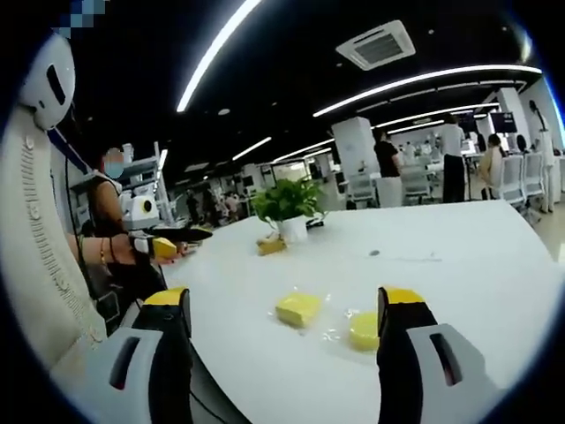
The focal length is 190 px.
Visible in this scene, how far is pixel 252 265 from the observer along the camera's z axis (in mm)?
780

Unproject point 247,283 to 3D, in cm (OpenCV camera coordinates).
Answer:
(-12.8, 26.6, 61.8)

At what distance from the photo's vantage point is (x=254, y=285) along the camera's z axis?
59.6 centimetres

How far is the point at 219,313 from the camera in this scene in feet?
1.527

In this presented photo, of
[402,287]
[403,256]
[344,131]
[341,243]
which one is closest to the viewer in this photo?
[402,287]

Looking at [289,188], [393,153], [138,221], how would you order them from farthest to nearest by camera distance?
[393,153], [289,188], [138,221]

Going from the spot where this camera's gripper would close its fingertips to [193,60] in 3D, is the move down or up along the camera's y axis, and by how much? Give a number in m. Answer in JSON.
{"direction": "up", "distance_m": 1.883}

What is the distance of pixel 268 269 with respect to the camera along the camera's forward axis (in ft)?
2.290

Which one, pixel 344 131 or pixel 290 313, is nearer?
pixel 290 313

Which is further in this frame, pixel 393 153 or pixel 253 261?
pixel 393 153

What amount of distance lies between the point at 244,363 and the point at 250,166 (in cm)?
558.8

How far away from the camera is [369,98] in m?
4.062

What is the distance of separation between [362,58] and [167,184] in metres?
5.934

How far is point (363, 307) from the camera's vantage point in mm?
354

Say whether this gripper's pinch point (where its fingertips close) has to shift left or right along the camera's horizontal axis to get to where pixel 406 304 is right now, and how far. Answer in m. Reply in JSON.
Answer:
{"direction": "right", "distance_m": 0.049}

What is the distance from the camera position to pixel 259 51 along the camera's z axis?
1788 millimetres

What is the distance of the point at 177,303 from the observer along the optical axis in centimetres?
8.2

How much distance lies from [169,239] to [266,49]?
2.598 metres

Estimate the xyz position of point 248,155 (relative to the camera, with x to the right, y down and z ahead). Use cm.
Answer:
(-107.8, -166.7, 551.3)

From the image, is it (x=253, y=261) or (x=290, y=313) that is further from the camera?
(x=253, y=261)

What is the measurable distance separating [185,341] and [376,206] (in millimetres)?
3619

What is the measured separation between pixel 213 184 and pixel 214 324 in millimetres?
5576

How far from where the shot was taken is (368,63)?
6.288 feet

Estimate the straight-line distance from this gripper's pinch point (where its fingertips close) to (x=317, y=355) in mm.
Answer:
259

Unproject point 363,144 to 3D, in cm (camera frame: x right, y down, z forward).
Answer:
(228.6, -185.6, 477.9)

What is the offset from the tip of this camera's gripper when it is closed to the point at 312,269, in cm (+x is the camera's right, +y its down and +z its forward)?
(8.9, 15.2, 48.1)

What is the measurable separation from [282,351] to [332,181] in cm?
526.5
